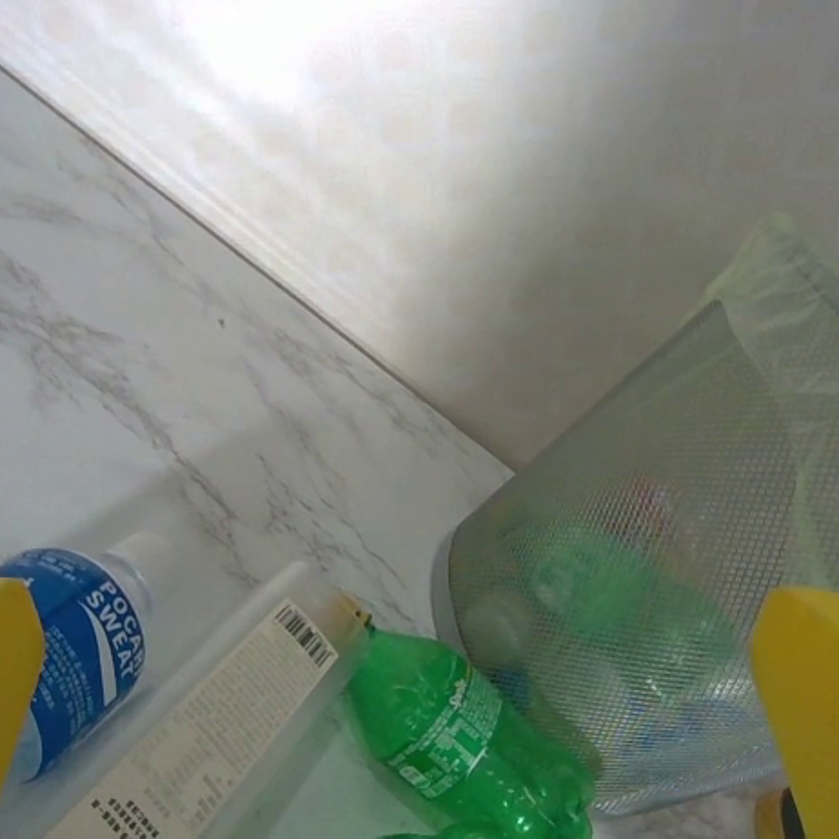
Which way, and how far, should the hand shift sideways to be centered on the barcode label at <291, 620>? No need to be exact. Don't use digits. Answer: Forty-three millimetres left
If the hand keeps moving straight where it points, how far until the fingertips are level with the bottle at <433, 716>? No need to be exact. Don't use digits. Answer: One hundred thirty-nine millimetres
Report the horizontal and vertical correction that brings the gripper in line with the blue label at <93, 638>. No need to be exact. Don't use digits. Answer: Ninety-seven millimetres left / one hundred five millimetres down
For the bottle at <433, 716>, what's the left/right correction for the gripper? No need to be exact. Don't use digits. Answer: Seventeen millimetres right
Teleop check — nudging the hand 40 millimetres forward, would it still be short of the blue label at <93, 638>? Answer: Yes
